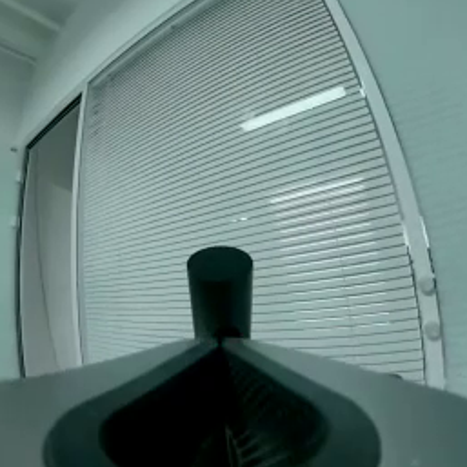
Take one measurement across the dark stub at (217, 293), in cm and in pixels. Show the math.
True size ~ 3.7 cm
Edge pixels: (189, 293), (251, 293)
Size in the image = 251 - 189 = 62 px
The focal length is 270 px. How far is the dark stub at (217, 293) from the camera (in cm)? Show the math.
Distance = focal length * true size / size in the image = 270 * 3.7 / 62 = 16.1 cm
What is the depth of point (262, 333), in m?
0.669
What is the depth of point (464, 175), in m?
0.476
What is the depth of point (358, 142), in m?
0.614
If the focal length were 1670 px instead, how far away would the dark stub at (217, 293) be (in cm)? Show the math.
Distance = focal length * true size / size in the image = 1670 * 3.7 / 62 = 99.7 cm
